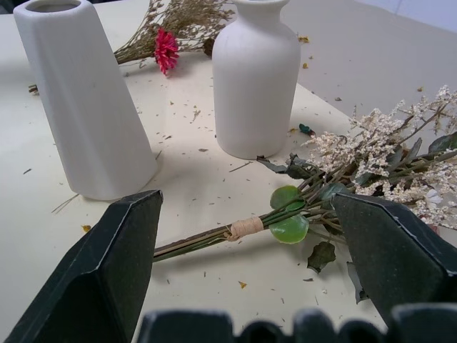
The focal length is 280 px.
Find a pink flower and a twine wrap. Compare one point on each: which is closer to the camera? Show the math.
Pink flower: at (166, 53), depth ≈ 39.8 cm
Twine wrap: at (251, 225), depth ≈ 20.1 cm
Compare the depths: 20.1 < 39.8
Closer to the camera: twine wrap
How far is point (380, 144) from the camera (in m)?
0.20
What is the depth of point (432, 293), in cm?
6.0
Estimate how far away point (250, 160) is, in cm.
28.7
